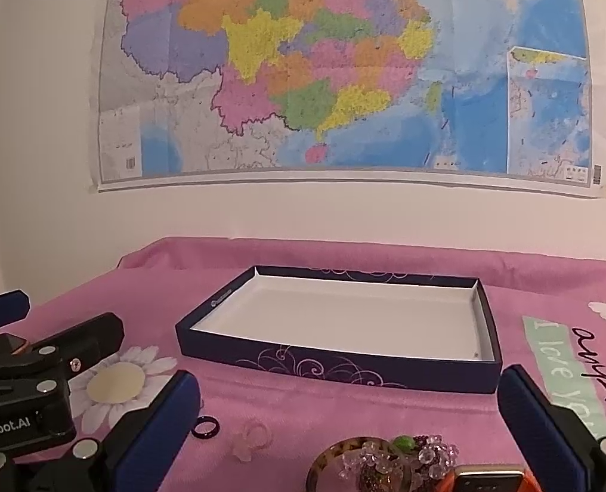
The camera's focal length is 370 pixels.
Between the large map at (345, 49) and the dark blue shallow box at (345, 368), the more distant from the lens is the large map.
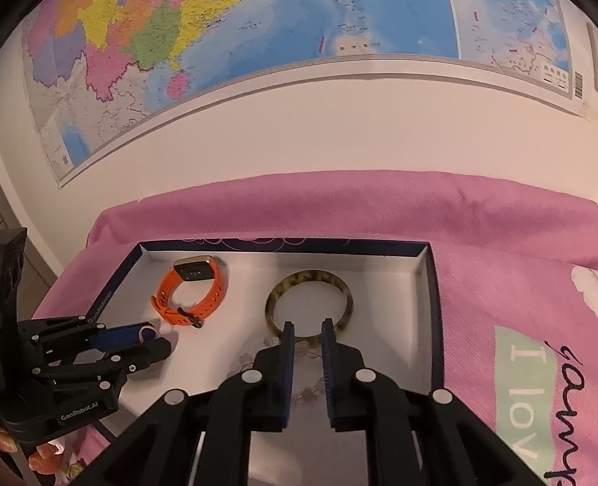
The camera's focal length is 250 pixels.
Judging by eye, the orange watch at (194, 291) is 21.0 cm from the camera.
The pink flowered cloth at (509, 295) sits 13.1 cm from the camera.
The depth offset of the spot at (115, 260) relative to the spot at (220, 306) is 11.3 cm.
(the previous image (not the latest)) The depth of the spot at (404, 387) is 27.2 cm.
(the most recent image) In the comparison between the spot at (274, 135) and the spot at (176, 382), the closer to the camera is the spot at (176, 382).
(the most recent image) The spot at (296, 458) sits 9.8 cm from the camera.
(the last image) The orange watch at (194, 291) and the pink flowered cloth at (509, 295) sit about 26.0 cm from each other.
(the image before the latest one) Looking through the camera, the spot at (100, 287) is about 53.5 cm away.
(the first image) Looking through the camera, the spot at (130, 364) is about 32.1 cm away.
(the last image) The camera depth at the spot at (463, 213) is 20.0 cm.
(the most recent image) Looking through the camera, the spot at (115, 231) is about 38.0 cm away.
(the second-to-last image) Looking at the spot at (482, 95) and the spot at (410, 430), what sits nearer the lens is the spot at (410, 430).
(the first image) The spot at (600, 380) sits 22.6 cm from the camera.
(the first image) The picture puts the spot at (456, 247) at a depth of 49.8 cm.
